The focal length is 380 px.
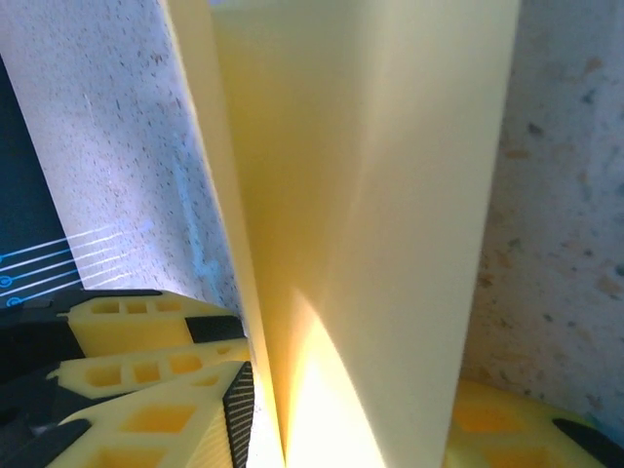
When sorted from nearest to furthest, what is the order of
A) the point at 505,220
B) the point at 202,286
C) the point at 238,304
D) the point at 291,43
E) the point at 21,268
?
the point at 505,220 < the point at 291,43 < the point at 238,304 < the point at 202,286 < the point at 21,268

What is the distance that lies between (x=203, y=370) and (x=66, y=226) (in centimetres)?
52.0

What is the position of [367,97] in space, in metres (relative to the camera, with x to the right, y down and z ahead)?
(0.011, -0.028, 0.075)

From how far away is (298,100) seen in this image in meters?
0.090

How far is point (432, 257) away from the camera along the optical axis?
75 mm

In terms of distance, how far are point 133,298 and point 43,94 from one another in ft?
0.928

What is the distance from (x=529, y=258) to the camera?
61mm

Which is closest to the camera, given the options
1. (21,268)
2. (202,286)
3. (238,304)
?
(238,304)

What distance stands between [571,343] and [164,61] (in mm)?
146

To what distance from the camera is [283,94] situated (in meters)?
0.094

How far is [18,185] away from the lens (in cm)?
51.2

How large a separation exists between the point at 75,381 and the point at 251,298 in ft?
0.195

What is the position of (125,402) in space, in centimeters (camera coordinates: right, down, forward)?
(-3.4, 3.0, 6.8)

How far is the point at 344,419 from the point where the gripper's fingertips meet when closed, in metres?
0.031

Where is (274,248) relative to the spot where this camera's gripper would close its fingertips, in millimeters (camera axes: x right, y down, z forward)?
(-14, -31, 26)

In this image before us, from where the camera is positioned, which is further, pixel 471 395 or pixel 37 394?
pixel 37 394

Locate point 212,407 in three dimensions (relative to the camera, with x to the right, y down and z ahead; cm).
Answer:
(-1.8, 3.0, 6.6)

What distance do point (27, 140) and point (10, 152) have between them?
26 mm

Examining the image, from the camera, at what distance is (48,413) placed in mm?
94

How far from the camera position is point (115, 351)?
0.139 meters

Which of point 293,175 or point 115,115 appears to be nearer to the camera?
point 293,175

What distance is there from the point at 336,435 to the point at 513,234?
9.1 centimetres

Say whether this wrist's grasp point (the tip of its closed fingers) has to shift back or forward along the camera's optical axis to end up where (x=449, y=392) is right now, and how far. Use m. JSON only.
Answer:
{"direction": "back", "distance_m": 0.022}

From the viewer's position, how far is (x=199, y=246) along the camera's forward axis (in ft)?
0.547

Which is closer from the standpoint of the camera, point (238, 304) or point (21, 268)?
point (238, 304)

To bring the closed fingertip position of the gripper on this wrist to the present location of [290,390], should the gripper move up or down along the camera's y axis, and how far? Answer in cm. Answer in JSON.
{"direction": "down", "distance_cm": 2.1}

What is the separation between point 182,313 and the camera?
0.492 feet
